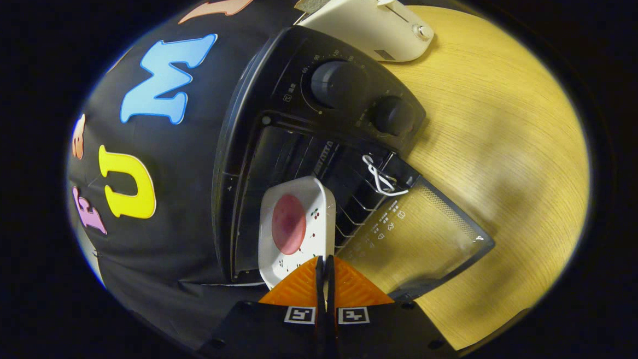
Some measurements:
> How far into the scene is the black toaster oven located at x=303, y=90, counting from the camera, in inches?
3.5 inches, roughly.
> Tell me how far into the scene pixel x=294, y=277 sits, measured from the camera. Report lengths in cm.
About 10.1 centimeters.
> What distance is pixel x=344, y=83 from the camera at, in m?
Its depth is about 0.084 meters.
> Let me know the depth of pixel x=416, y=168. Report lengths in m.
0.180 meters from the camera.
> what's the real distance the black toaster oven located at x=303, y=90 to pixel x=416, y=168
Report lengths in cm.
Roughly 15.8 centimeters.
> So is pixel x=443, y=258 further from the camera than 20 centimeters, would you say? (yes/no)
No
